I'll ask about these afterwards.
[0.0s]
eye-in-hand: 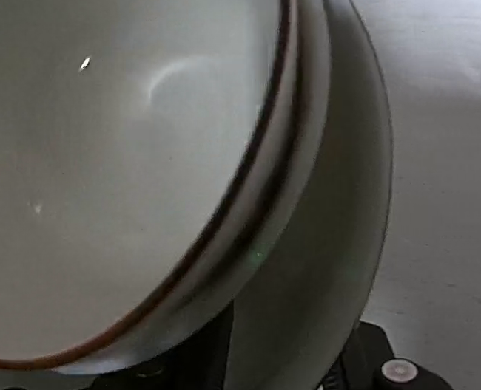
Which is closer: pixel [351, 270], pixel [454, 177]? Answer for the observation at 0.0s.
Pixel [351, 270].
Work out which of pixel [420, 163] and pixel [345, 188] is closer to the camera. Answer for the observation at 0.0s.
Pixel [345, 188].
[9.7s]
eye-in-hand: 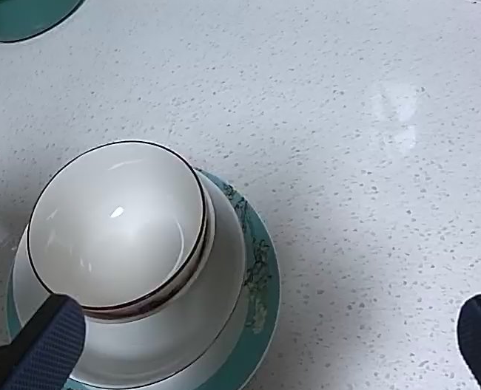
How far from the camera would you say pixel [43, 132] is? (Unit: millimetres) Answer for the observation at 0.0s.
Approx. 115 millimetres.
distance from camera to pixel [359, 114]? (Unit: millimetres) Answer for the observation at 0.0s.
Approx. 83 millimetres.
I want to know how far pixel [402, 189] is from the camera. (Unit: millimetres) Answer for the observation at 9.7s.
Approx. 321 millimetres.
